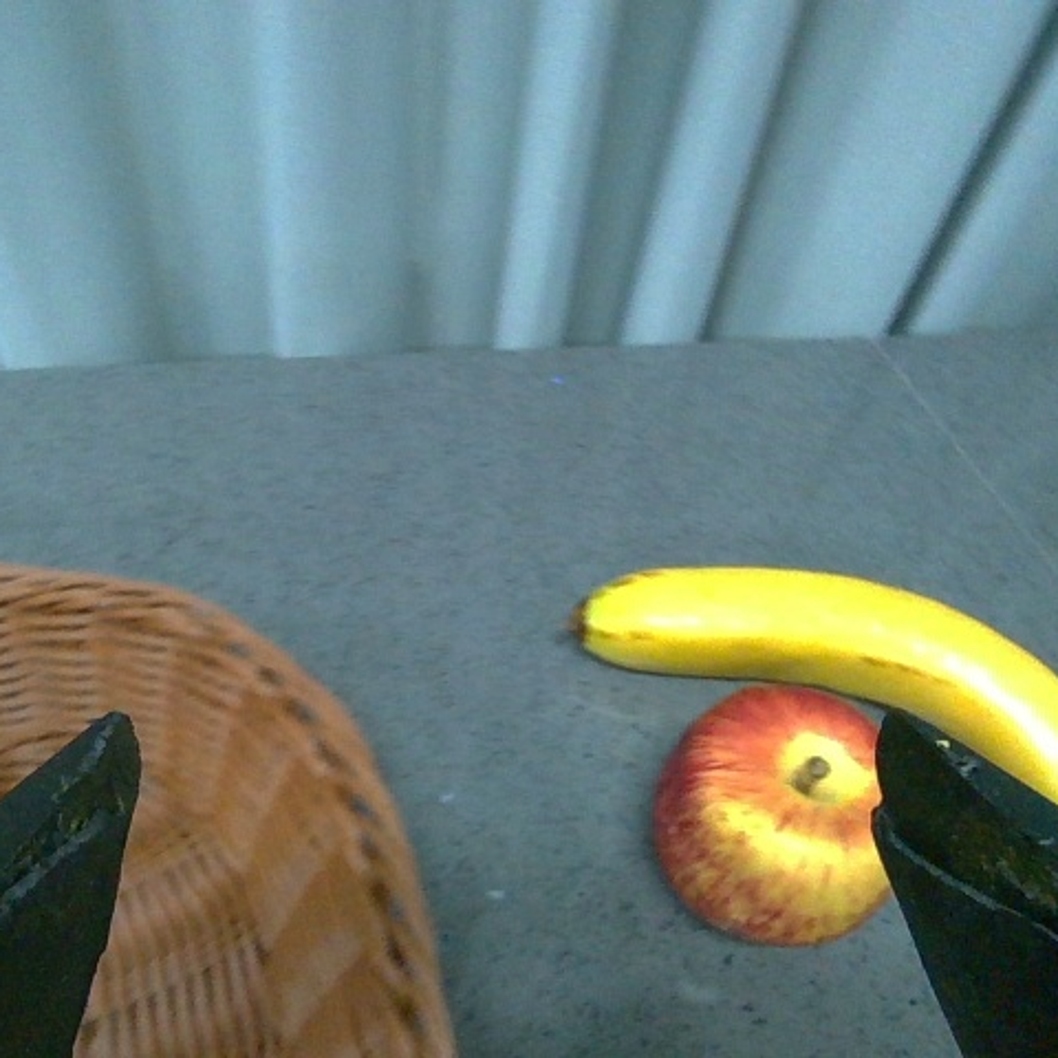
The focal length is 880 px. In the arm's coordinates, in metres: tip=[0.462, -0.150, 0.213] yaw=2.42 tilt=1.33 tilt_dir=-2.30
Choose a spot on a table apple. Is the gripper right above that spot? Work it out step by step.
Table apple: pixel (781, 810)
Where the gripper would land: below the image
Gap right in the image ≈ 0.098 m
Gap up in the image ≈ 0.063 m
Image right, in the arm's axes = (cos(yaw), sin(yaw)) = (cos(2.42), sin(2.42)) = (-0.751, 0.661)
Image up, in the arm's axes = (-sin(yaw), cos(yaw)) = (-0.661, -0.751)
Move = gap right * image right + gap up * image up = 0.098 * (-0.751, 0.661) + 0.063 * (-0.661, -0.751) = (-0.115, 0.017) m
Goal = tip + move = (0.462, -0.150) + (-0.115, 0.017) = (0.347, -0.133) m
Distance to move = sqrt((-0.115)^2 + 0.017^2) = 0.116 m
Lined up (within 0.02 m)? 0.116 >= 0.02, so no
